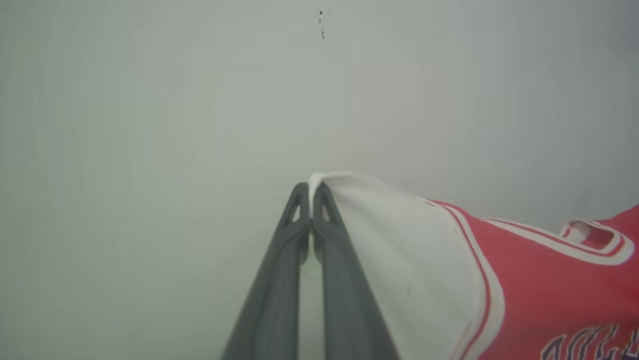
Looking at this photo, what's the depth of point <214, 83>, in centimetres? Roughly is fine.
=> 38 cm
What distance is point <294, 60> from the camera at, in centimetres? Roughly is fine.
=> 40 cm
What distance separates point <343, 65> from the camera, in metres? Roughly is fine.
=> 0.42 m
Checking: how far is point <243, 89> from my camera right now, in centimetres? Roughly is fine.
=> 39 cm
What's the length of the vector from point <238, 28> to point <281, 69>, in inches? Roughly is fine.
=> 3 in
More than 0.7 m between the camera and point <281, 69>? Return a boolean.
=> false
